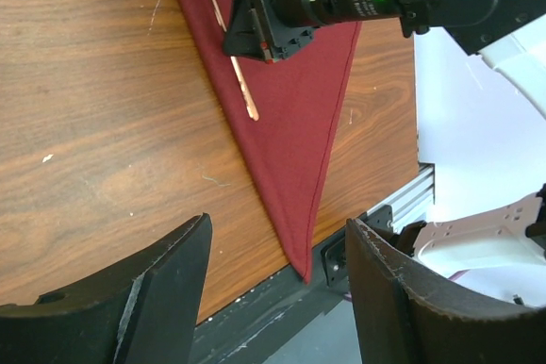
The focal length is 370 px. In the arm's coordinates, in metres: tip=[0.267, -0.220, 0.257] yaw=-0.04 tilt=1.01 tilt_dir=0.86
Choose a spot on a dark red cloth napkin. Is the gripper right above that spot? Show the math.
Dark red cloth napkin: at (298, 91)
Where the gripper would land: (86, 166)
Gap right in the image ≈ 0.264 m
Gap up in the image ≈ 0.081 m
Image right, in the arm's axes = (cos(yaw), sin(yaw)) = (cos(-0.04), sin(-0.04)) = (0.999, -0.040)
Image up, in the arm's axes = (-sin(yaw), cos(yaw)) = (0.040, 0.999)
Move = gap right × image right + gap up × image up = 0.264 × (0.999, -0.040) + 0.081 × (0.040, 0.999) = (0.267, 0.070) m
New position = tip + move = (0.267, -0.220) + (0.267, 0.070) = (0.534, -0.150) m
Length of the move = √(0.267² + 0.070²) = 0.276 m
Lined up (within 0.02 m)? 0.276 ≥ 0.02, so no
